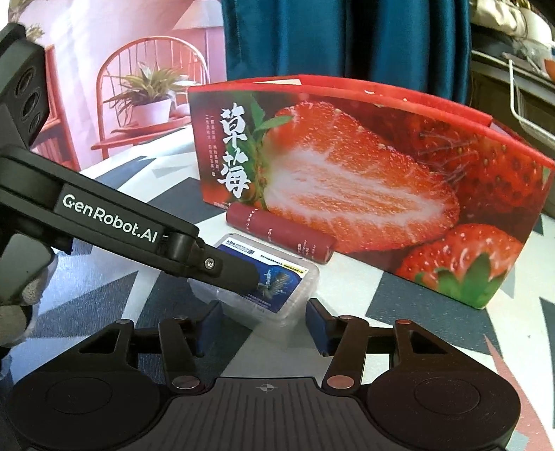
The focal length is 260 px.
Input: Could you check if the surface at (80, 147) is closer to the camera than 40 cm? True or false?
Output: false
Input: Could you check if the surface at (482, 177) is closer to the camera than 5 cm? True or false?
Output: false
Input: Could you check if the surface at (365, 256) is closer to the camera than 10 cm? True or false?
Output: false
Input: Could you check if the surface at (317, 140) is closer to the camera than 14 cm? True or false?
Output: false
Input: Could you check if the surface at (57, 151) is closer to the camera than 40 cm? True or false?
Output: false
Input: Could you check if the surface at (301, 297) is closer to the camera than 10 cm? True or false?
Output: false
